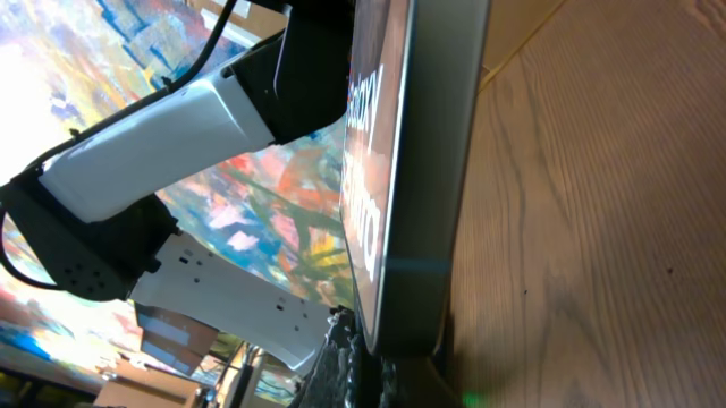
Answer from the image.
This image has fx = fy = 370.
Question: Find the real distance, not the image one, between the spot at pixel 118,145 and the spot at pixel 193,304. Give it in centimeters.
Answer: I'd say 15.8 cm.

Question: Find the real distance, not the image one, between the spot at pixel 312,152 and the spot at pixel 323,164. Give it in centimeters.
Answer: I'd say 4.6 cm.

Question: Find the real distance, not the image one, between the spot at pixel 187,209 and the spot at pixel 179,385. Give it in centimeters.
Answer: I'd say 250.0 cm.

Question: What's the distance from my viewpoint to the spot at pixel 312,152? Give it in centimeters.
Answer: Roughly 96.0 cm.

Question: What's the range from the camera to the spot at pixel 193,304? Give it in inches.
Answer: Its depth is about 13.1 in.

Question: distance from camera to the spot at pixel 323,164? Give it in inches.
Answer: I'd estimate 38.6 in.

